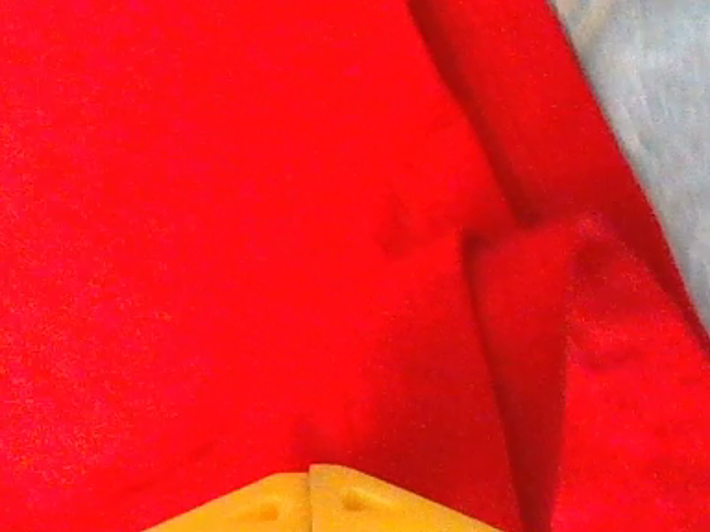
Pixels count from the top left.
Between the red cloth at (80, 122) and the spot at (697, 71), the object deeper in the scene is the red cloth at (80, 122).
When the spot at (228, 34) and the spot at (74, 338) are compared by camera distance, the farther is the spot at (74, 338).
In camera coordinates, the spot at (180, 115) has a depth of 0.143 m.
Going straight from the red cloth at (80, 122) to the spot at (224, 15) covers 0.045 m.
Looking through the camera, the spot at (224, 15) is about 0.132 m away.
From the viewpoint of this photo, the spot at (272, 63) is 0.132 m away.
The distance from the camera to the spot at (555, 207) is 0.118 m.
